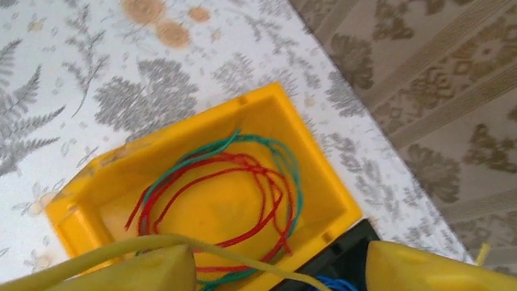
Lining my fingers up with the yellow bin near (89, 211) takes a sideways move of 5.0 in to the left.
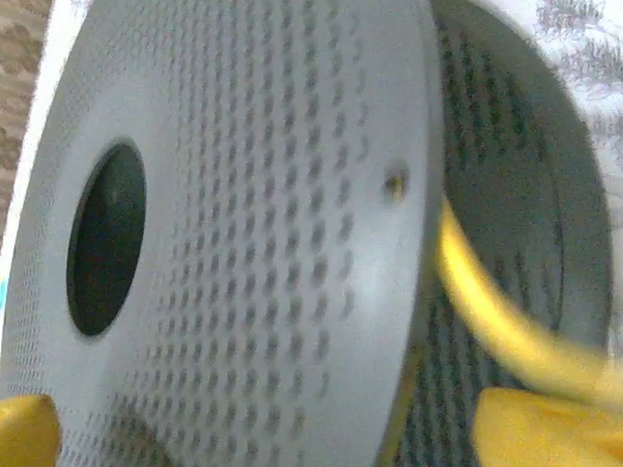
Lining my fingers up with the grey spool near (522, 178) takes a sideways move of 2.2 in to the right.
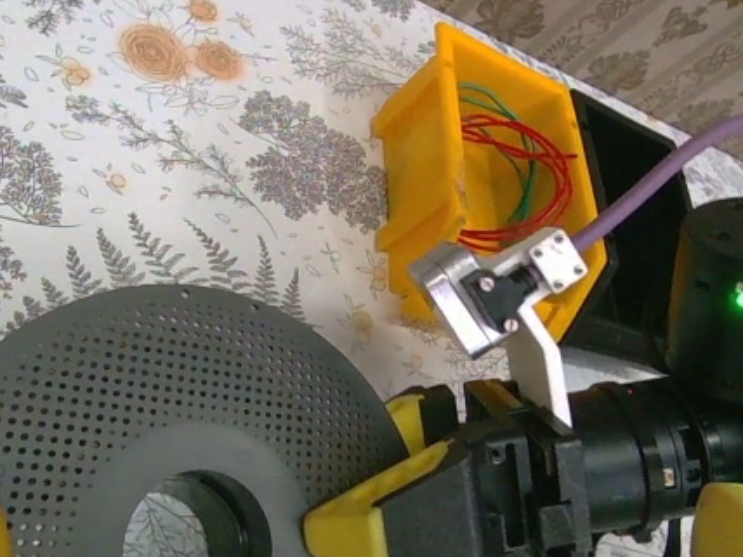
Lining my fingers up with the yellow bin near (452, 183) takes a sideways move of 2.5 in to the right.
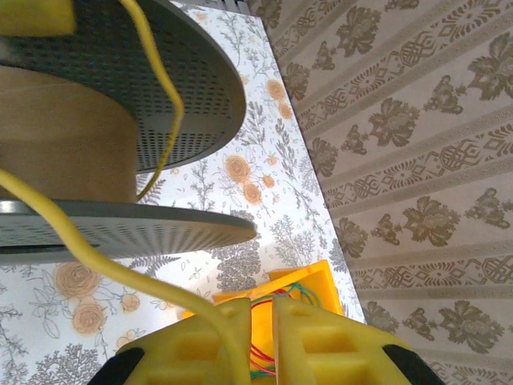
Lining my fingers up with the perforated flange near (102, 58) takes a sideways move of 2.2 in to the left.
